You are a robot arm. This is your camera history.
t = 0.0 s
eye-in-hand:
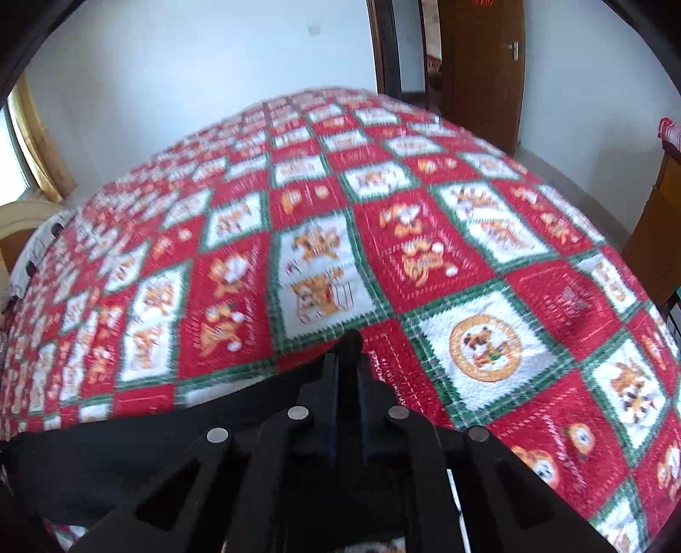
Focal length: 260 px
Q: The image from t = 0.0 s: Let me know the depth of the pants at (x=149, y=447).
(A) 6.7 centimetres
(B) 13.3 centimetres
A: (B)
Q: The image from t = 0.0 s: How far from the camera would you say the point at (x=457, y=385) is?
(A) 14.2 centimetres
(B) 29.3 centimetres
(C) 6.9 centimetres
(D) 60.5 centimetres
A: (A)
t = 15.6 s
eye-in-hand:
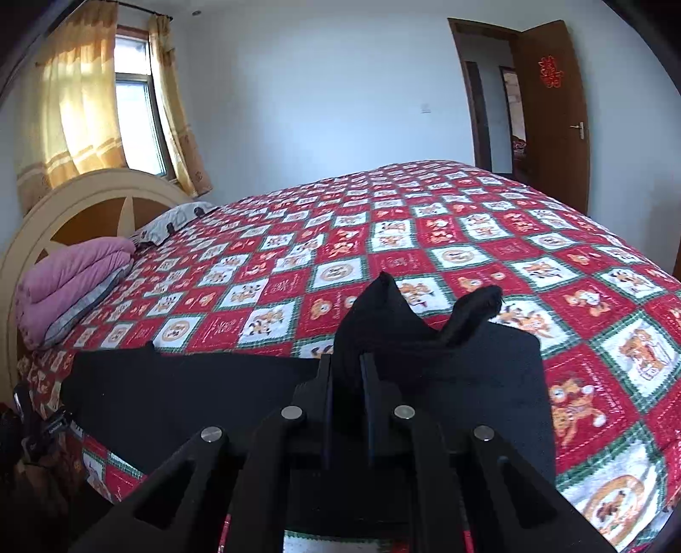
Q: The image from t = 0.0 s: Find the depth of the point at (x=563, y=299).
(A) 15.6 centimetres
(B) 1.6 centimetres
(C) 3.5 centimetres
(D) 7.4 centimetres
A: (A)
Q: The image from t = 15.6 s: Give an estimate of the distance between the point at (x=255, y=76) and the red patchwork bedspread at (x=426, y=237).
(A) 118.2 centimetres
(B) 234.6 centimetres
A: (B)
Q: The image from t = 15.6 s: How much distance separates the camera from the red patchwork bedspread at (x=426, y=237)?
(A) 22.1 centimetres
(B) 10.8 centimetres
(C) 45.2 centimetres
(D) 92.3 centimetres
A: (C)
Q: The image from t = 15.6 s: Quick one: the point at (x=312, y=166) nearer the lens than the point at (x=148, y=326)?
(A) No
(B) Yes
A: (A)
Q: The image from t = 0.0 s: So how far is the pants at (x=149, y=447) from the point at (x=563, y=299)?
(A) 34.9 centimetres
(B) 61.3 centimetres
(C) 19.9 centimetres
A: (A)
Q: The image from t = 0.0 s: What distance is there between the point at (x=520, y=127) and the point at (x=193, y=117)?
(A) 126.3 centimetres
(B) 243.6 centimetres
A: (B)
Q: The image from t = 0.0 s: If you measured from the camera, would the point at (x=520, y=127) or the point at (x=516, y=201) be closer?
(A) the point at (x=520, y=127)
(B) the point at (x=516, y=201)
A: (B)
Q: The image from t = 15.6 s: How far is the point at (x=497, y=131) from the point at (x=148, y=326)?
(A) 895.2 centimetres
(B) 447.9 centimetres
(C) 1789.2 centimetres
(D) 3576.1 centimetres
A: (B)
